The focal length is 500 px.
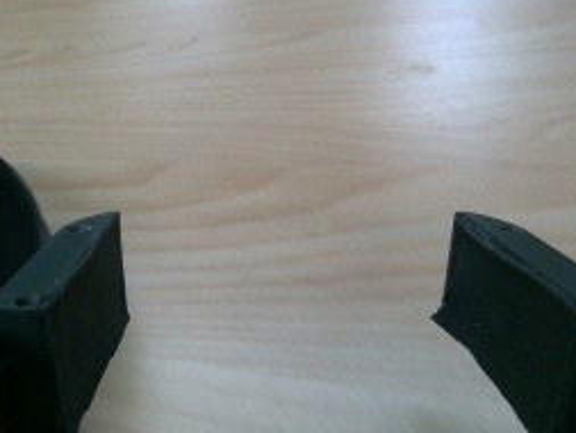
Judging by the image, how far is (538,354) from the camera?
3.01 inches

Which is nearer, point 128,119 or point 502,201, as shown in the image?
point 502,201

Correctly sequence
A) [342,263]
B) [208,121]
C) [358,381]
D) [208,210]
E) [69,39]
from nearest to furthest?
[358,381] → [342,263] → [208,210] → [208,121] → [69,39]

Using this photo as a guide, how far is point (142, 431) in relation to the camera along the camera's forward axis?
144 mm

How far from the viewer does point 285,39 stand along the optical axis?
259 mm

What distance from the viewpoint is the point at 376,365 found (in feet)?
0.48

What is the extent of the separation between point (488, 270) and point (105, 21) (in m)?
0.30

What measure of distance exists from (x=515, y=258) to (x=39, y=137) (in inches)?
9.06

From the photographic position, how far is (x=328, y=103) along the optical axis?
0.22m

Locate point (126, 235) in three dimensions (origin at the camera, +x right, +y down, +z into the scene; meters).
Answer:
(-0.064, 0.008, 0.192)

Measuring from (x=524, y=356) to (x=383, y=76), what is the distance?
0.563 ft

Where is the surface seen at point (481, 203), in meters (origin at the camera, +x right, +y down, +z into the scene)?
(0.067, -0.004, 0.178)

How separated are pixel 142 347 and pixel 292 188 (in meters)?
0.08

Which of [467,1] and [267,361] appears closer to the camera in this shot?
[267,361]

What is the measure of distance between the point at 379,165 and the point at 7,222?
14.2 cm

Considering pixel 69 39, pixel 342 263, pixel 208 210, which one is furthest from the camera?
pixel 69 39

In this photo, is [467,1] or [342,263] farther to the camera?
[467,1]

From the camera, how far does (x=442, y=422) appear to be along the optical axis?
0.447 feet

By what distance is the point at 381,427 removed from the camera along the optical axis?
13.7 centimetres

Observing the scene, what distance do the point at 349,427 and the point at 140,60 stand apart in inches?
8.64

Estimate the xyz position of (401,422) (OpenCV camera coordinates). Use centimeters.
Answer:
(3.0, 5.6, 13.7)

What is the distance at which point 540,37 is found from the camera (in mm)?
228

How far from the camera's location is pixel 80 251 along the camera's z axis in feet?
0.26
